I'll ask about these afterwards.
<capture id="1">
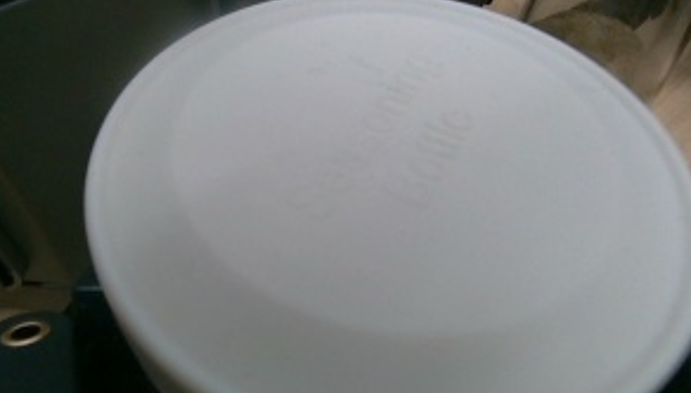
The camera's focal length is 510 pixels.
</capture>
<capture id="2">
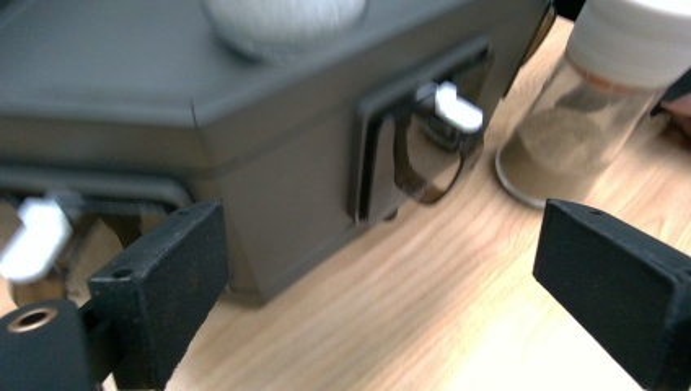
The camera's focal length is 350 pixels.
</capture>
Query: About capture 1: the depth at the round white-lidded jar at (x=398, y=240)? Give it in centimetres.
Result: It's roughly 6.9 centimeters from the lens.
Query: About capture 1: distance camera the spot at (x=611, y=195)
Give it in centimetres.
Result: Close to 7.7 centimeters.
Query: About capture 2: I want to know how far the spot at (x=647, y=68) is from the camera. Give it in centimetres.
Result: Depth: 18.4 centimeters.
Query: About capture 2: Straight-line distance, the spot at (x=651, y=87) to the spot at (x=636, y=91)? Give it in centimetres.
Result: About 0.6 centimeters apart.
